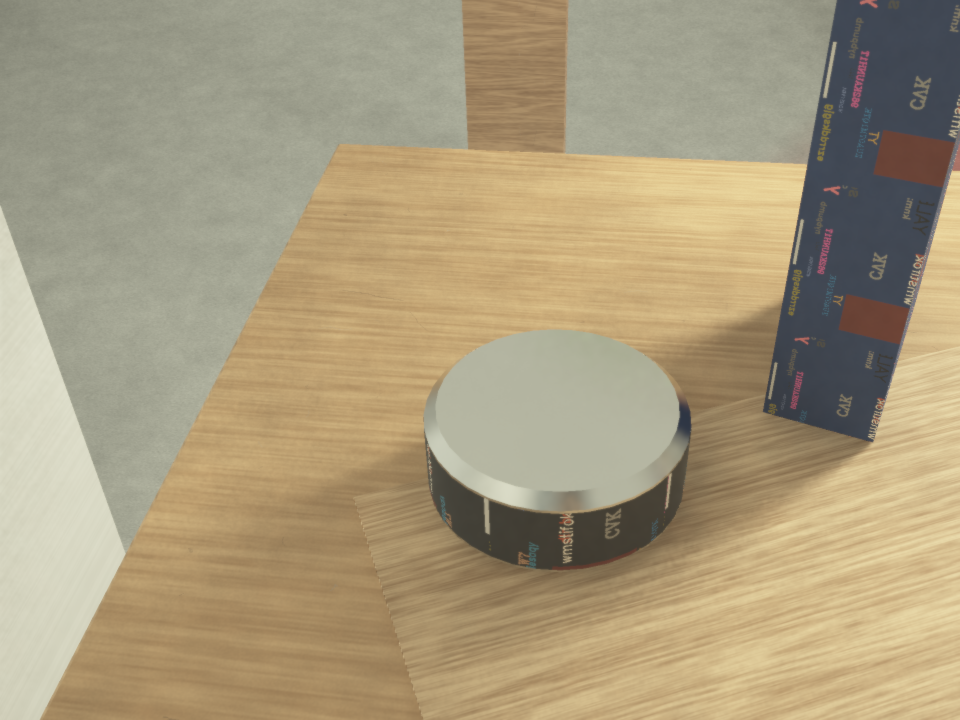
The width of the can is 8.0 cm.
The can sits 32.6 cm from the camera.
